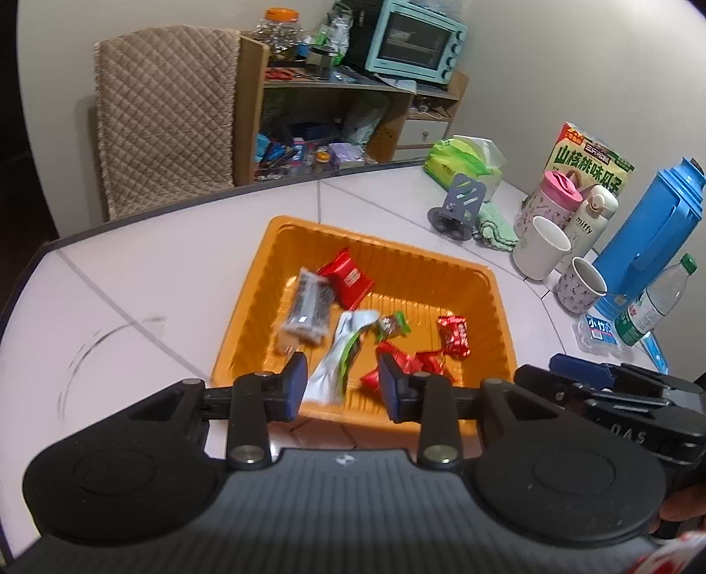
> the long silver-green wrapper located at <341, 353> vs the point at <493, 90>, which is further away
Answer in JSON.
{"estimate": "point at <493, 90>"}
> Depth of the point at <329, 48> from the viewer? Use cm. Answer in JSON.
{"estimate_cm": 91.3}
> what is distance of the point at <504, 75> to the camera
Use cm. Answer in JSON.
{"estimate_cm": 100.5}
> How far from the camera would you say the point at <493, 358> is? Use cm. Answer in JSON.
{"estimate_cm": 31.4}
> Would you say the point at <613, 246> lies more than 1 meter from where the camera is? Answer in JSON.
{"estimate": false}
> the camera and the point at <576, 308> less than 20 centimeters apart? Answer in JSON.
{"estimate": false}
